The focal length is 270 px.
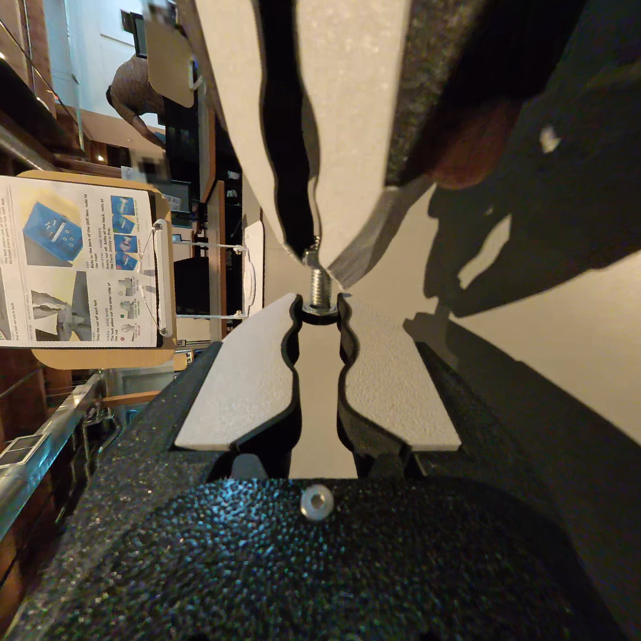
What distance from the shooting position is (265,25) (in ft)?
0.207

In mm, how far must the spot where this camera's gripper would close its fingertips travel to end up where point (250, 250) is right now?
434

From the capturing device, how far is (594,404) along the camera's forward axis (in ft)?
0.310

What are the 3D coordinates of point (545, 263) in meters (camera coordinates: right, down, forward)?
(0.088, -0.023, 0.106)

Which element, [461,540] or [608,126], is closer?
[461,540]

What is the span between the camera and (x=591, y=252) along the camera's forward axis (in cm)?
9.4

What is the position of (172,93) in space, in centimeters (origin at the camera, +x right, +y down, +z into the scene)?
(-81.4, -124.8, 147.8)

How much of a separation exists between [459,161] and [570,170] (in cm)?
7.0

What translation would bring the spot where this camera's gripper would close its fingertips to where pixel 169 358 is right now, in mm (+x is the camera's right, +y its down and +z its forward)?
(-299, 84, 390)

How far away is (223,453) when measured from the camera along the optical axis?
62 mm

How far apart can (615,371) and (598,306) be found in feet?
0.072

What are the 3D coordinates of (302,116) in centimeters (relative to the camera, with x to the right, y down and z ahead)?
(-0.6, -7.0, 9.2)

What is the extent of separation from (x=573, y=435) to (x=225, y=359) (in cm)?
12.9

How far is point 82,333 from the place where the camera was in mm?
488

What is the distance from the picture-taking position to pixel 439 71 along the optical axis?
43mm

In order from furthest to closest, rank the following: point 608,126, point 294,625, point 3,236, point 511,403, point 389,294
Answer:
1. point 3,236
2. point 389,294
3. point 511,403
4. point 608,126
5. point 294,625

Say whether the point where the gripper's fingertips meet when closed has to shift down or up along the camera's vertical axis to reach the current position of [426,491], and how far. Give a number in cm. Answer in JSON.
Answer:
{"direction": "down", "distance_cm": 4.3}

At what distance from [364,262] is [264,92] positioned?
0.055m

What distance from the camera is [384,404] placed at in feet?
0.242

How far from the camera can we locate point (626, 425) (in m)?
0.088

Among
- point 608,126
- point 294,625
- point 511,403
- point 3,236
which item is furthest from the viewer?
point 3,236

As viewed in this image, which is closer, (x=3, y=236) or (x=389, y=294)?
(x=389, y=294)

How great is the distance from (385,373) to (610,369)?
3.06 inches

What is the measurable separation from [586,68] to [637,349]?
9.7 centimetres

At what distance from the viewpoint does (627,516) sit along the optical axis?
0.088 m

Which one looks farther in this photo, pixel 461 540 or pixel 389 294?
pixel 389 294

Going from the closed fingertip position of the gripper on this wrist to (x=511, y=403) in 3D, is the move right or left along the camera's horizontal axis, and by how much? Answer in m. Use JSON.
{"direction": "right", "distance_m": 0.084}
